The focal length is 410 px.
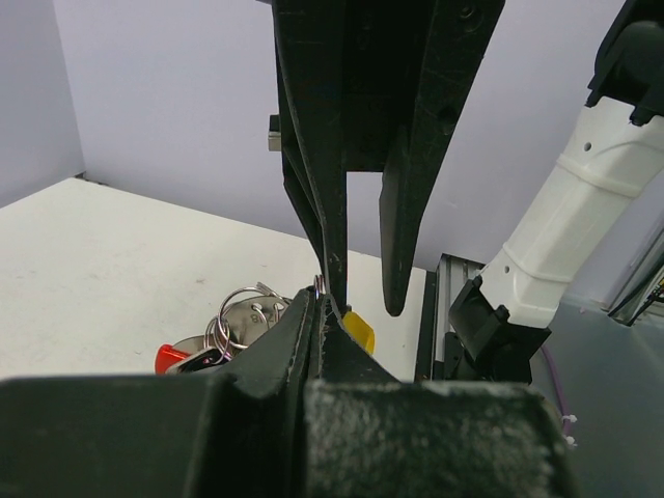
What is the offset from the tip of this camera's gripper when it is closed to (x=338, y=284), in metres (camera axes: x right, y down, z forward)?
(0.008, -0.005, 0.011)

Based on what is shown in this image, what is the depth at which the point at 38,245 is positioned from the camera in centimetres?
59.8

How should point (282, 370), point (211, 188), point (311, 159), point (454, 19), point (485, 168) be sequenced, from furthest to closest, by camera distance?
point (211, 188) → point (485, 168) → point (311, 159) → point (454, 19) → point (282, 370)

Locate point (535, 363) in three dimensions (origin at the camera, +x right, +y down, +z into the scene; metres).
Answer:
(0.278, 0.149, 0.547)

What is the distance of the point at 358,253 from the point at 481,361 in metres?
0.339

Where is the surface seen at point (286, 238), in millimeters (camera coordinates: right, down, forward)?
(-75, -27, 713)

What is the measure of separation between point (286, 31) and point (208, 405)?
4.62 inches

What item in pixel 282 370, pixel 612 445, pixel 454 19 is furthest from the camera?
pixel 612 445

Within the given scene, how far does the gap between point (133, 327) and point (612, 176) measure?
0.512m

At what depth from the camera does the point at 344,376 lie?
0.076 m

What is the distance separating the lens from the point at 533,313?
366 millimetres

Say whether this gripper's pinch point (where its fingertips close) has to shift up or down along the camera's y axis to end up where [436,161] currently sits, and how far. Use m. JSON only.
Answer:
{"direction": "up", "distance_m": 0.051}

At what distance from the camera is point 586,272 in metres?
0.662

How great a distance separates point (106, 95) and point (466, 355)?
29.62 inches

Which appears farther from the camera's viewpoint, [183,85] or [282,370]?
[183,85]

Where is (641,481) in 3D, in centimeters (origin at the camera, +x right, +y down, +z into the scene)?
(32.4, 23.7, 42.0)

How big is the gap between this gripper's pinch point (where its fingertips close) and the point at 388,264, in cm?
3.8

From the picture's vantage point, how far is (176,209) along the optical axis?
74.6 cm

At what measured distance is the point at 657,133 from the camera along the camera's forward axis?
0.282m

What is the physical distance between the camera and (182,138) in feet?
2.455

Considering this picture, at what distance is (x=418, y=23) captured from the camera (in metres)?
0.136

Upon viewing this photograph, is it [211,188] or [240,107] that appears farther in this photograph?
[211,188]

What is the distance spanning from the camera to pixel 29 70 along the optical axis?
670 mm

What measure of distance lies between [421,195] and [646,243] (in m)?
0.633

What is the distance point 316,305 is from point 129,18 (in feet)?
2.446

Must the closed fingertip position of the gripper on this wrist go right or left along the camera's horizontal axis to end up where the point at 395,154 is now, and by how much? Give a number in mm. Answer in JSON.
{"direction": "right", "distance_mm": 32}
